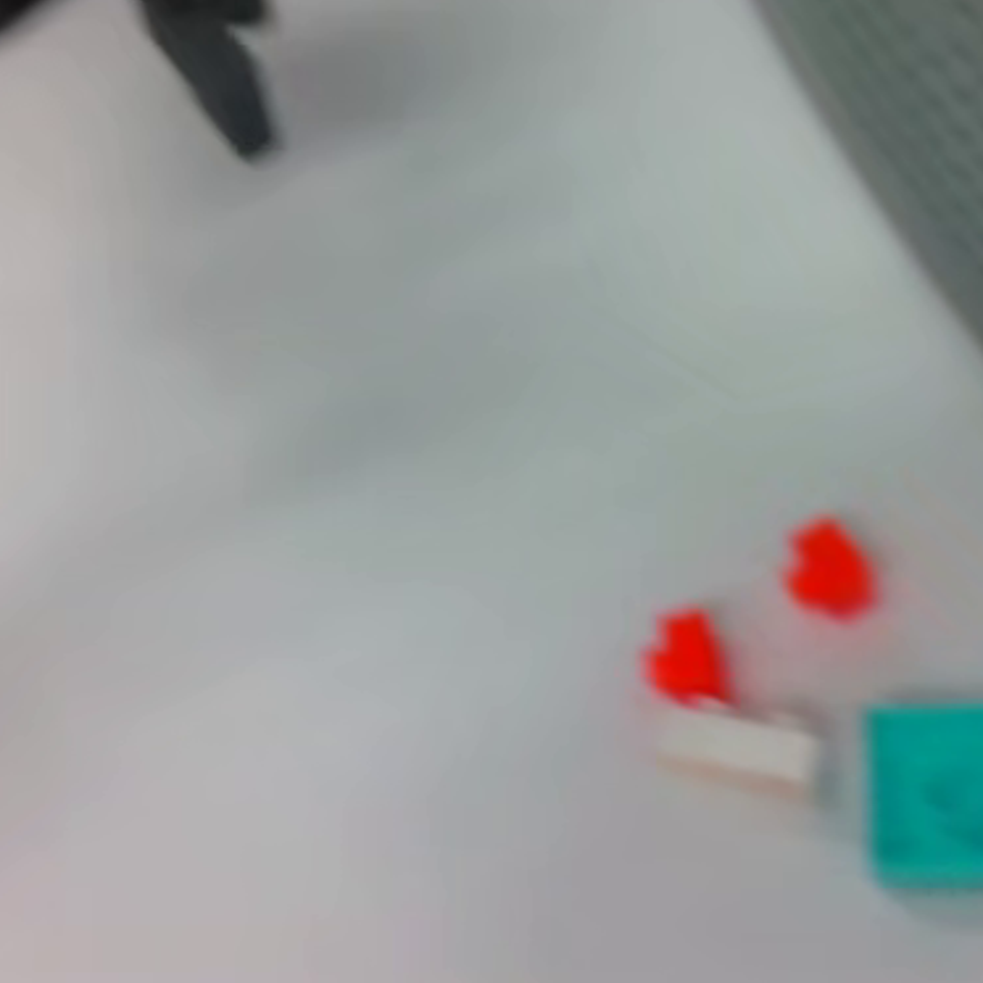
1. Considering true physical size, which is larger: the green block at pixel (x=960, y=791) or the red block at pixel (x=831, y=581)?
green block
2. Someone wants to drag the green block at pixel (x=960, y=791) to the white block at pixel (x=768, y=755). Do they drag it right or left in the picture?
left
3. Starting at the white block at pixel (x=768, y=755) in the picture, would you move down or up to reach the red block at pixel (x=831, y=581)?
up
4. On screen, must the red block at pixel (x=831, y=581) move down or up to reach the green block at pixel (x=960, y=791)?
down
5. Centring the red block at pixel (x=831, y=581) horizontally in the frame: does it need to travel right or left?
left
